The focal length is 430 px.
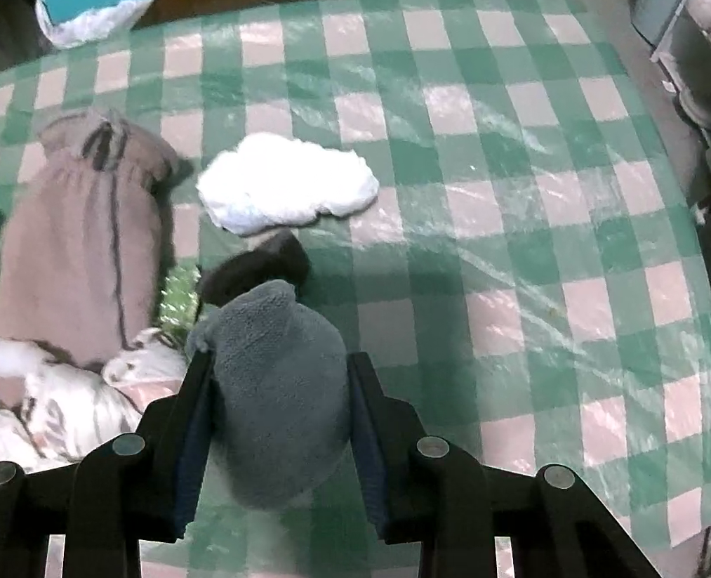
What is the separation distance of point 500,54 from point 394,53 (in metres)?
0.078

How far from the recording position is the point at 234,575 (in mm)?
166

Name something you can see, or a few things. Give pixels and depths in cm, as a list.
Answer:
- grey-blue fluffy cloth [277, 378]: 10.3 cm

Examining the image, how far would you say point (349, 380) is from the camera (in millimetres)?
113

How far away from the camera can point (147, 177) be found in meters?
0.214

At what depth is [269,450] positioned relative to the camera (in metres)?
0.101

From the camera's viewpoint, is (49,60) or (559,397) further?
(49,60)

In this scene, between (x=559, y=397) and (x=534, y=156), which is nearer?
(x=559, y=397)

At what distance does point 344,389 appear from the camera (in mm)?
112

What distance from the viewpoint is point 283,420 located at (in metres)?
0.102

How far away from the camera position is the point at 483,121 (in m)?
0.259

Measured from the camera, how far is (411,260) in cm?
23.9

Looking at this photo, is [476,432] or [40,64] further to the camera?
[40,64]

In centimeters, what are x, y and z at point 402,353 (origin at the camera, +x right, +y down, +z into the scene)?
(2.5, 3.3, 22.3)

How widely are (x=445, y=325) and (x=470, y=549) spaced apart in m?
0.177

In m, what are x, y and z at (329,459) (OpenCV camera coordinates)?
(-0.006, 0.045, 0.109)

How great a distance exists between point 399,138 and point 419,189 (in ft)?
0.120

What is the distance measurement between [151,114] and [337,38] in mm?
142
